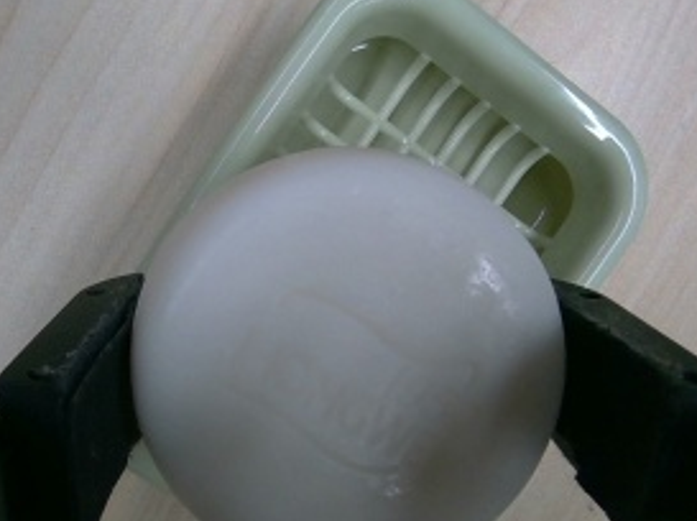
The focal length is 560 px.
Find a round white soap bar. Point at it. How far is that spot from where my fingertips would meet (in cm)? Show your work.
Where the fingertips would meet: at (333, 312), depth ≈ 11.4 cm
Round white soap bar: at (348, 340), depth ≈ 7.4 cm
Forward = object depth - fingertip depth = 7.4 - 11.4 = -4.0 cm
Right of the fingertips ≈ -0.1 cm
Down from the fingertips ≈ 0.1 cm
Straight-line distance = √(forward² + right² + down²) = √((-4.0)² + (-0.1)² + 0.1²) = 4.0 cm
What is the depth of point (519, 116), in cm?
12.4
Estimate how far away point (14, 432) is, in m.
0.066
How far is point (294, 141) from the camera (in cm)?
13.2
